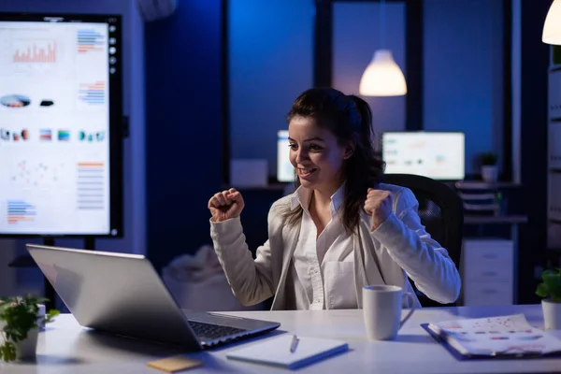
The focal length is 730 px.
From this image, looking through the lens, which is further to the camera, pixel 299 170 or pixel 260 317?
pixel 299 170

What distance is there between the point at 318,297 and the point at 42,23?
152cm

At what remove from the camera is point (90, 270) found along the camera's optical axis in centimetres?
139

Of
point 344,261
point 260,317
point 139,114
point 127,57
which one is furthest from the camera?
point 139,114

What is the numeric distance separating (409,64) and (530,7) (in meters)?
1.04

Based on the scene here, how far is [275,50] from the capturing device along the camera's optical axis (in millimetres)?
5645

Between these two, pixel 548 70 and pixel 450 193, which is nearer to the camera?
pixel 450 193

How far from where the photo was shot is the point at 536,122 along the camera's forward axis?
5738 mm

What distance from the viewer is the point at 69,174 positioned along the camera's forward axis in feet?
9.07

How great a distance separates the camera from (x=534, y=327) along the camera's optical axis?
4.93ft

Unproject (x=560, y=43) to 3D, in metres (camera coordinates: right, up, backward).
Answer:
(1.04, 0.53, -2.72)

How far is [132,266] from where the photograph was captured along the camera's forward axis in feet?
4.21

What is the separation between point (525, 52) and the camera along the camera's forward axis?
5707 millimetres

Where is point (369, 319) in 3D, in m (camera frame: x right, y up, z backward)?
(0.17, -0.26, -1.42)

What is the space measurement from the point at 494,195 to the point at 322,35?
179 centimetres

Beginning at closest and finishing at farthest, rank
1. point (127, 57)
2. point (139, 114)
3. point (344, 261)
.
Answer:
point (344, 261)
point (127, 57)
point (139, 114)

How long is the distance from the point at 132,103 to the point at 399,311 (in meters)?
3.16

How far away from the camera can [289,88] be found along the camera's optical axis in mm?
5664

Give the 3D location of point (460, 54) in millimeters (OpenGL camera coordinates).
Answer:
(1425, 1048, -5777)

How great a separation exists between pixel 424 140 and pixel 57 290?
4176mm

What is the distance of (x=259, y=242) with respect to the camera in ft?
17.6

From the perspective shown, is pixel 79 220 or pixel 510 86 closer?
pixel 79 220

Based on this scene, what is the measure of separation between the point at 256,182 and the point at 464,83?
186 cm
